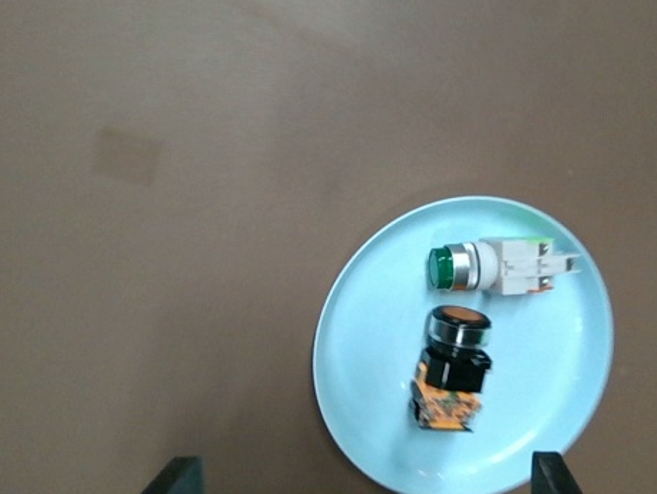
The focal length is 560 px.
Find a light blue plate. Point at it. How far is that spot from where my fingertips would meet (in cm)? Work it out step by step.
Where the fingertips would meet: at (371, 466), depth ≈ 16.4 cm
Light blue plate: at (550, 349), depth ≈ 35.1 cm
Forward = object depth - fingertip depth = 35.1 - 16.4 = 18.7 cm
Right of the fingertips ≈ 10.1 cm
Down from the fingertips ≈ -0.3 cm
Straight-line distance = sqrt(forward^2 + right^2 + down^2) = sqrt(18.7^2 + 10.1^2 + (-0.3)^2) = 21.3 cm
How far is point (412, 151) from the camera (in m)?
0.317
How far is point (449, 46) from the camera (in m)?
0.314
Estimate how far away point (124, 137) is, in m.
0.281
